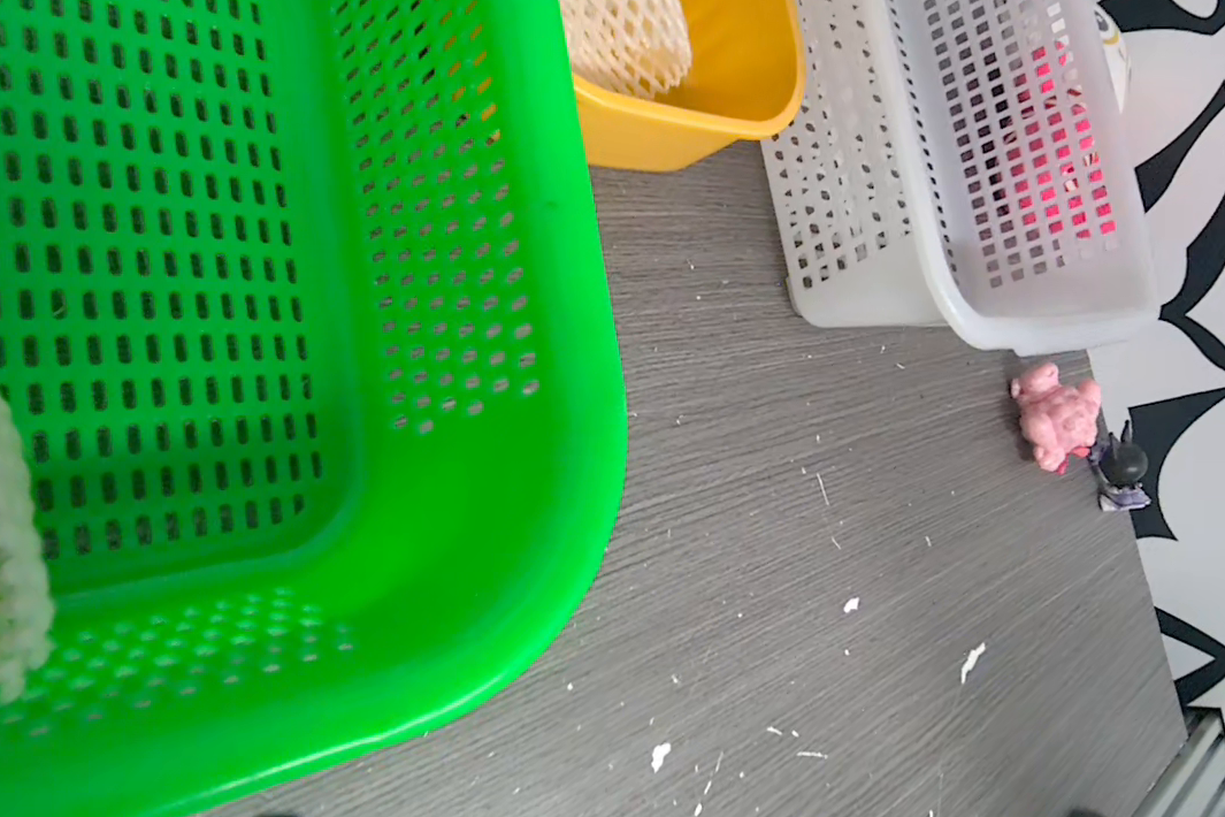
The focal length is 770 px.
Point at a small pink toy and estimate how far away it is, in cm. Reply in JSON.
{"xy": [1058, 406], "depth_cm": 51.9}
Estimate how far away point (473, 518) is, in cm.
19.9
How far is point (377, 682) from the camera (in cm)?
14.9
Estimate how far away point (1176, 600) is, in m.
0.687
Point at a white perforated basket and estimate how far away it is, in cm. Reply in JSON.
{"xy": [951, 161], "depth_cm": 53.0}
